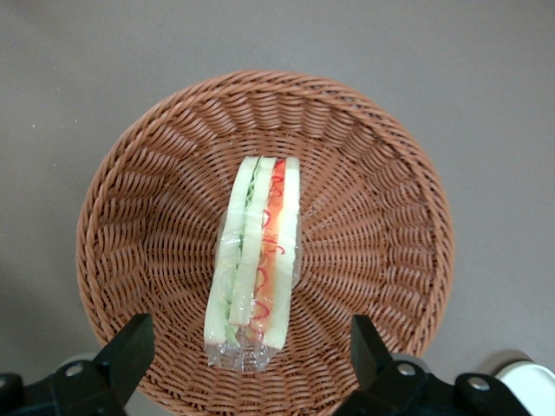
the sandwich @ (257, 251) vs the basket @ (373, 173) gripper proximity: the sandwich
